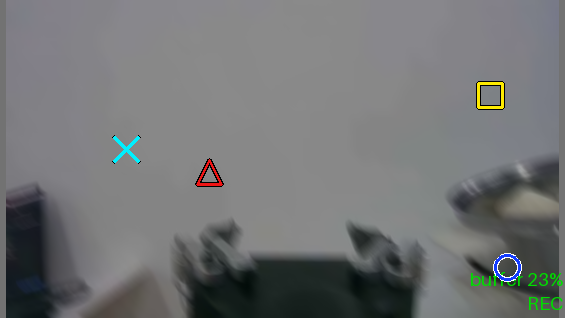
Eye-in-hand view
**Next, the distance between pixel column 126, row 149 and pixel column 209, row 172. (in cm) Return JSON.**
{"result_cm": 20.3}

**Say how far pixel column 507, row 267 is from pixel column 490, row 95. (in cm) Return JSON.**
{"result_cm": 49.7}

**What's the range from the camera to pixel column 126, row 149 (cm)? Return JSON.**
{"result_cm": 66.0}

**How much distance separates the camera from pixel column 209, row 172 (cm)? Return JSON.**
{"result_cm": 65.1}

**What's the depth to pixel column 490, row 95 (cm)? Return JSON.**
{"result_cm": 63.1}

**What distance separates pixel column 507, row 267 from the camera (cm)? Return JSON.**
{"result_cm": 27.9}

